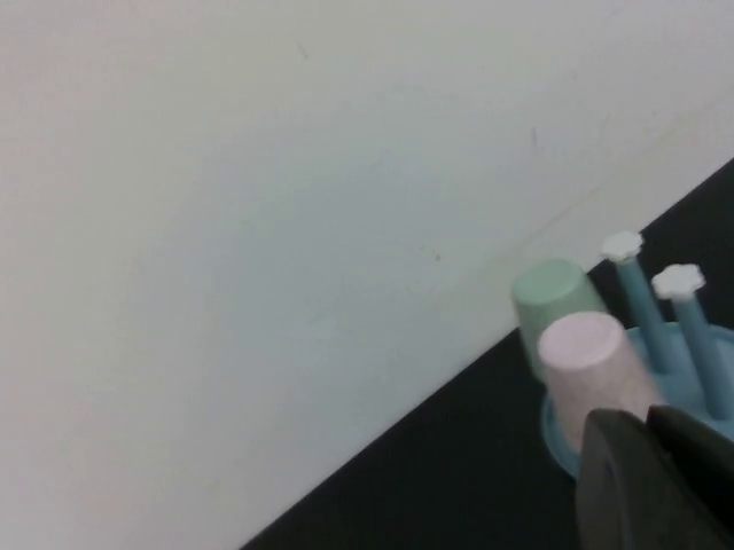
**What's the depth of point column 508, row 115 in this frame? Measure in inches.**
27.6 inches.

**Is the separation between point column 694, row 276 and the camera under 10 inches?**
No.

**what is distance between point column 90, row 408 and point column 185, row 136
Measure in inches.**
9.8 inches.

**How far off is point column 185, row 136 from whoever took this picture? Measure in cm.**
57.1 centimetres.

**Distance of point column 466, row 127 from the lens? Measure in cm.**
68.5 centimetres.

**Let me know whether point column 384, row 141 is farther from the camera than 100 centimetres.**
No.

